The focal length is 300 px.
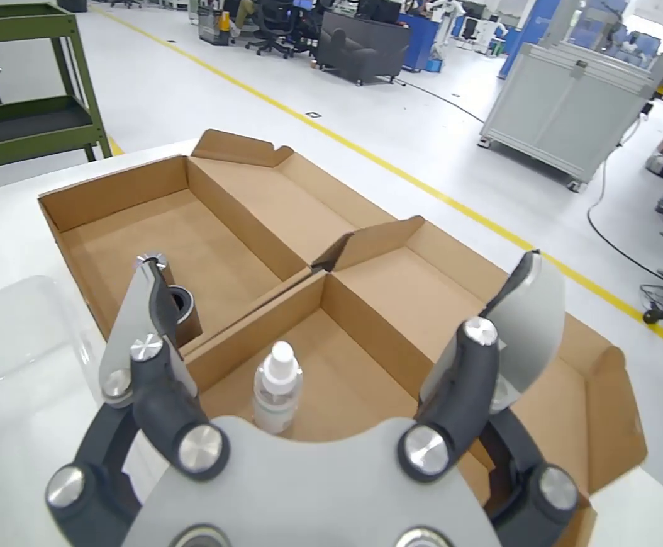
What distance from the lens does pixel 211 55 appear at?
9.902 feet

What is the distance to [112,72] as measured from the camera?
227.2 centimetres

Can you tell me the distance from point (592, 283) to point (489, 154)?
4.342 ft

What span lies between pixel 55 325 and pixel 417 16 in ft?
15.394

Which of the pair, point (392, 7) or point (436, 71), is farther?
point (436, 71)

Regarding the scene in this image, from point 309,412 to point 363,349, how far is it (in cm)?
9.7

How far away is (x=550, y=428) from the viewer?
0.971 feet

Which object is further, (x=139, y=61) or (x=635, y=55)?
(x=139, y=61)

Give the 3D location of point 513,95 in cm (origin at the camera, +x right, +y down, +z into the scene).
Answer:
(124.9, -121.2, 190.4)

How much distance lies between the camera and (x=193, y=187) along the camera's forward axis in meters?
0.506

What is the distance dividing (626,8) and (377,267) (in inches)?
99.16

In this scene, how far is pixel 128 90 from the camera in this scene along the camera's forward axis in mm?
2075

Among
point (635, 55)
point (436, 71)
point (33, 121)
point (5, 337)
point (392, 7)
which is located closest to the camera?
point (5, 337)

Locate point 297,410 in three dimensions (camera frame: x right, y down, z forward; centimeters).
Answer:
(-3.7, 14.1, 32.4)

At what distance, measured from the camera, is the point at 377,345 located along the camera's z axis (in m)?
0.360

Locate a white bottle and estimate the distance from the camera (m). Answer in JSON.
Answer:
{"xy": [278, 389], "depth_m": 0.234}

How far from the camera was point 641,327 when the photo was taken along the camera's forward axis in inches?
48.97

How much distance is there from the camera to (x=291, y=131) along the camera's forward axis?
202.9 cm

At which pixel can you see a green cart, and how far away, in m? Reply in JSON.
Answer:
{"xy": [14, 126], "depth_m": 0.892}
